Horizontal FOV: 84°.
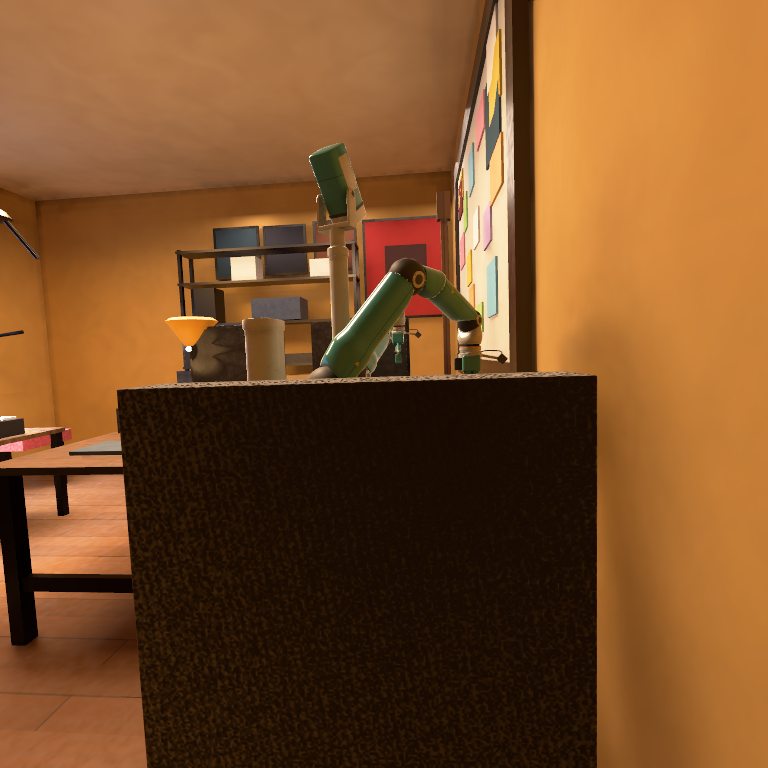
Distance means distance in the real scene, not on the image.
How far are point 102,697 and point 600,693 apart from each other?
1.564 meters

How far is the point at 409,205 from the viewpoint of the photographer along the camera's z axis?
449.0 centimetres

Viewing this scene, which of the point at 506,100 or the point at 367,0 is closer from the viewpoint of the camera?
the point at 506,100

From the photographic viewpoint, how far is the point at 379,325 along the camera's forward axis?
0.982 m

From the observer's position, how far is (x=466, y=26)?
8.081ft

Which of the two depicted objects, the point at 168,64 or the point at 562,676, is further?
the point at 168,64

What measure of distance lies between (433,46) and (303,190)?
2282 mm

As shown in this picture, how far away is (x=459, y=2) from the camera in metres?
2.292

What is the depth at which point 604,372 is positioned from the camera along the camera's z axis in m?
0.865

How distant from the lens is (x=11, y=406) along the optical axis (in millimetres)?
4497

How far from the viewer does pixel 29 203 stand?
4775 millimetres

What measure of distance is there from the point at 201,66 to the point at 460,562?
3416mm

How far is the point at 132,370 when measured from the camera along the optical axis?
489.4 centimetres

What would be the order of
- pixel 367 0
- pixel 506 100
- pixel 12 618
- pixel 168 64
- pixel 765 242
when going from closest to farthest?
pixel 765 242, pixel 506 100, pixel 12 618, pixel 367 0, pixel 168 64

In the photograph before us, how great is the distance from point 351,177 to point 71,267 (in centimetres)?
515.4

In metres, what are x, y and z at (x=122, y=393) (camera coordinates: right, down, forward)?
(-0.282, 0.010, 0.458)

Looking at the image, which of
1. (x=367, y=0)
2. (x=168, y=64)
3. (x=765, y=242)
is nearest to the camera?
(x=765, y=242)

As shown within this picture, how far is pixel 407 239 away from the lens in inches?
176.34

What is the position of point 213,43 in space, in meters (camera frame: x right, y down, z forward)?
(-1.013, -2.024, 2.526)

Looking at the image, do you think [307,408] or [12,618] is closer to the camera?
[307,408]

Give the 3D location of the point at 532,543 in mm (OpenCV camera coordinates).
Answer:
(151, 162, 432)

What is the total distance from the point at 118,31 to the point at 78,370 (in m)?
3.752

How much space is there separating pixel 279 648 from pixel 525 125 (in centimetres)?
151.1
